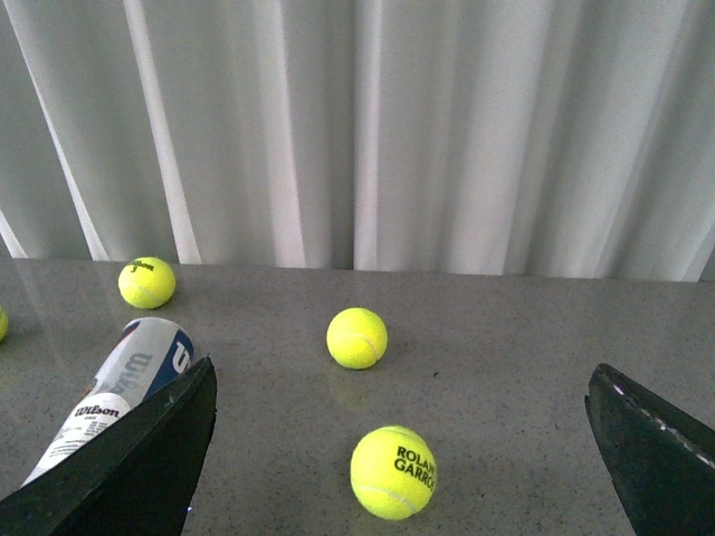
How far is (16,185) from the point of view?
0.68m

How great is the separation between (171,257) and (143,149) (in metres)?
0.19

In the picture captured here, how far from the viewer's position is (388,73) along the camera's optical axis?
54.4cm

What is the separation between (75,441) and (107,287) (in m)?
0.40

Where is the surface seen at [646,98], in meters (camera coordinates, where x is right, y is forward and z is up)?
(0.361, 0.552, 0.219)

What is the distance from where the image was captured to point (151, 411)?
0.08 metres

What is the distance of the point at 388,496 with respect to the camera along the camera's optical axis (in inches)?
12.94

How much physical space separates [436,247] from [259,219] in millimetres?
289

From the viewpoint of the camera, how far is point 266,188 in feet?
2.21

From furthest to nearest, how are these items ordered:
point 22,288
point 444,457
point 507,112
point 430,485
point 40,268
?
point 40,268, point 22,288, point 507,112, point 444,457, point 430,485

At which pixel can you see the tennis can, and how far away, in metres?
[123,380], 0.388 metres

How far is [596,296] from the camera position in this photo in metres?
0.65

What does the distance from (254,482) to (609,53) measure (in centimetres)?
63.4

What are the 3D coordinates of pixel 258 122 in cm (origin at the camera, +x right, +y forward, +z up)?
(-13.9, 62.2, 21.2)

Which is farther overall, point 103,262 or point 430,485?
point 103,262

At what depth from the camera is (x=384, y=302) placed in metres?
0.63

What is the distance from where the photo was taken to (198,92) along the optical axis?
23.42 inches

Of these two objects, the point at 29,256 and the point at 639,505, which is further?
the point at 29,256
